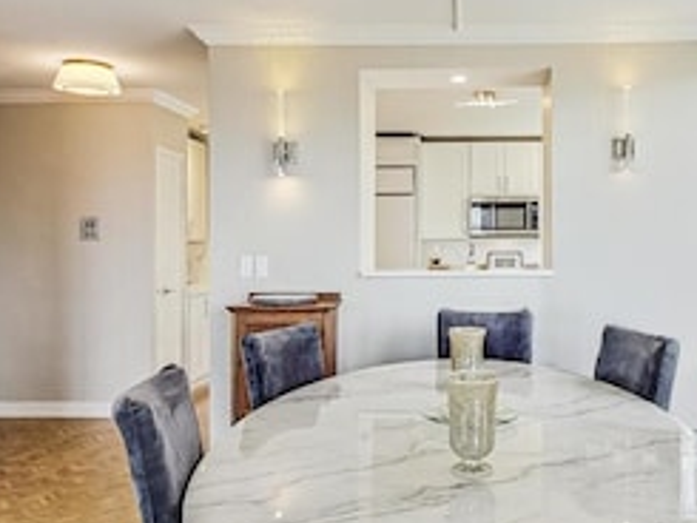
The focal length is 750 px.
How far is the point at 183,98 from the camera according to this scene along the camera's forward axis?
654 cm

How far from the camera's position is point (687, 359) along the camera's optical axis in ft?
13.2

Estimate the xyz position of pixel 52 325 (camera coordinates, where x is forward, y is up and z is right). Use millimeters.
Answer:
(6436, -507, -2247)

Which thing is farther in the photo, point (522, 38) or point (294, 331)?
point (522, 38)

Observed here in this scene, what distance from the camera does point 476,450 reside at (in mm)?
1725

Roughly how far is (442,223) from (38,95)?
377 centimetres

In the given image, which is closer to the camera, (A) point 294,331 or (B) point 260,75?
(A) point 294,331

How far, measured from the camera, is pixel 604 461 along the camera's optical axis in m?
1.75

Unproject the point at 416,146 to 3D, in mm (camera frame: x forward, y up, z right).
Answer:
(7798, 1191, 768)

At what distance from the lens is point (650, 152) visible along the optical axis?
410cm

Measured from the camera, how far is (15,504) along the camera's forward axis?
4.32m

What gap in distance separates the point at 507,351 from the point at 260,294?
149 cm

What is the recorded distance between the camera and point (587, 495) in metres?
1.52

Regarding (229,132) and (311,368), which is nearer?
(311,368)

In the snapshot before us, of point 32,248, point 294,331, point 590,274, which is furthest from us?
point 32,248

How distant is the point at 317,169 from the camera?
444 cm

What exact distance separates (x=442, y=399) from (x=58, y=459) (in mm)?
3437

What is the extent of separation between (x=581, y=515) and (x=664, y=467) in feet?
1.32

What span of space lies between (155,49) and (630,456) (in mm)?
4190

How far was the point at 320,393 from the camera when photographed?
2.76 meters

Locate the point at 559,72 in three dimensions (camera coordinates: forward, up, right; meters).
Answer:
(4.20, 1.09, 1.24)

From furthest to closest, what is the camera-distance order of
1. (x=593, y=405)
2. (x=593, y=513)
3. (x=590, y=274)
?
1. (x=590, y=274)
2. (x=593, y=405)
3. (x=593, y=513)

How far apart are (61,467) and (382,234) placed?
3.95 meters
